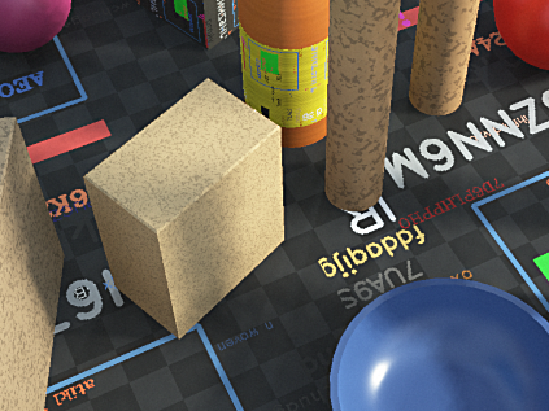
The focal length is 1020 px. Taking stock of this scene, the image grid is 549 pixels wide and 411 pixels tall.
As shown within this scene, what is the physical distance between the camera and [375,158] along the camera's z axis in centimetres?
43.4

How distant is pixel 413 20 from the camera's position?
532 mm

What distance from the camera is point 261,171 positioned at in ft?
1.31

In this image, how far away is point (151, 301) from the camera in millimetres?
419

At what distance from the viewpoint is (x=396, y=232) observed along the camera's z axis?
45.5 cm

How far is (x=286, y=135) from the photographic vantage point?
1.566 ft

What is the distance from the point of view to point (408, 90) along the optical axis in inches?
19.84
